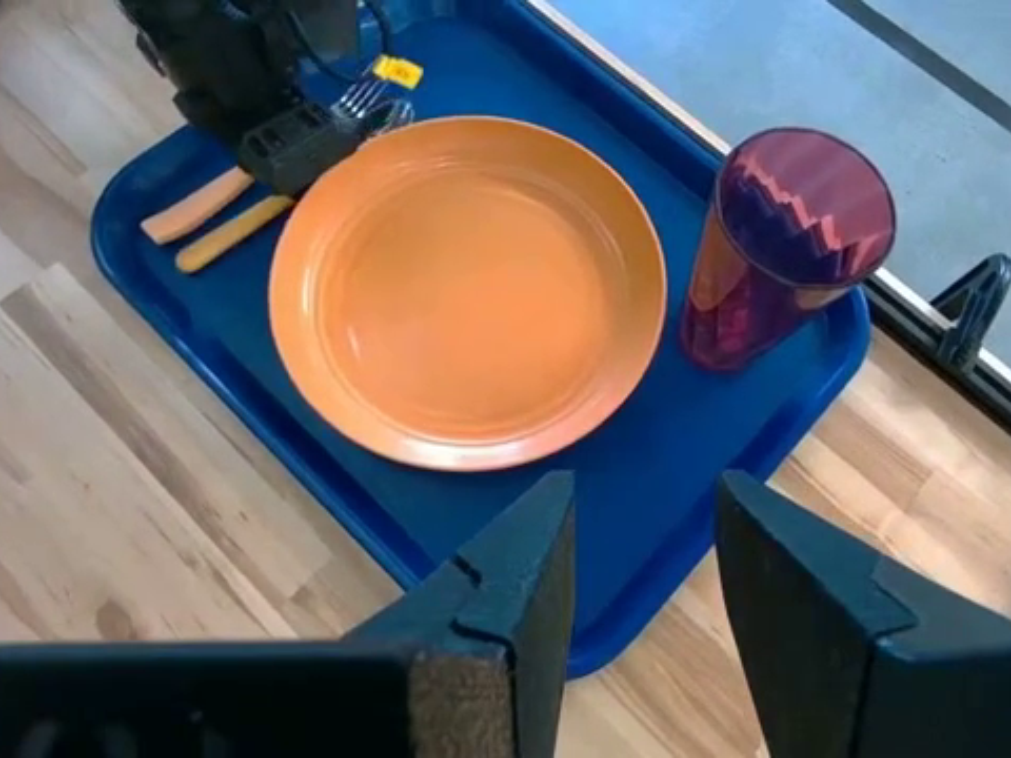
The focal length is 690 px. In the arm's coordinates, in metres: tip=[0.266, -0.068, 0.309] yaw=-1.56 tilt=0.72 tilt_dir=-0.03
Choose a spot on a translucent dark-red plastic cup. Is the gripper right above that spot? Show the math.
Translucent dark-red plastic cup: pixel (797, 232)
Going straight down, the gripper lands at: (585, 598)
Gap right in the image ≈ 0.095 m
Gap up in the image ≈ 0.161 m
Image right, in the arm's axes = (cos(yaw), sin(yaw)) = (cos(-1.56), sin(-1.56)) = (0.011, -1.000)
Image up, in the arm's axes = (-sin(yaw), cos(yaw)) = (1.000, 0.011)
Move = gap right * image right + gap up * image up = 0.095 * (0.011, -1.000) + 0.161 * (1.000, 0.011) = (0.162, -0.093) m
New position = tip + move = (0.266, -0.068) + (0.162, -0.093) = (0.428, -0.161) m
Distance to move = sqrt(0.162^2 + (-0.093)^2) = 0.187 m
Lined up (within 0.02 m)? 0.187 >= 0.02, so no
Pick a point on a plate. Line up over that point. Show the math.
Plate: pixel (470, 291)
Going straight down, the gripper lands at: (585, 598)
Gap right in the image ≈ -0.080 m
Gap up in the image ≈ 0.197 m
Image right, in the arm's axes = (cos(yaw), sin(yaw)) = (cos(-1.56), sin(-1.56)) = (0.011, -1.000)
Image up, in the arm's axes = (-sin(yaw), cos(yaw)) = (1.000, 0.011)
Move = gap right * image right + gap up * image up = -0.080 * (0.011, -1.000) + 0.197 * (1.000, 0.011) = (0.196, 0.082) m
New position = tip + move = (0.266, -0.068) + (0.196, 0.082) = (0.462, 0.014) m
Distance to move = sqrt(0.196^2 + 0.082^2) = 0.212 m
Lined up before moving (within 0.02 m)? 0.212 >= 0.02, so no
